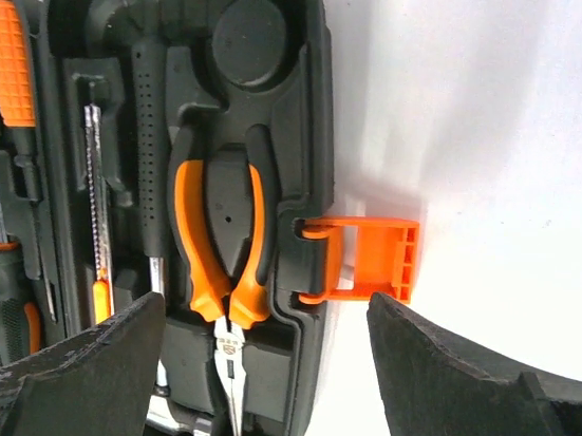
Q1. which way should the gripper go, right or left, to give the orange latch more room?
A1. left

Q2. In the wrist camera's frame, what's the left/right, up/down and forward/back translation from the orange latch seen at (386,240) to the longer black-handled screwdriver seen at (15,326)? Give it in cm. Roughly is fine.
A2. 22 to the left, 6 down, 10 forward

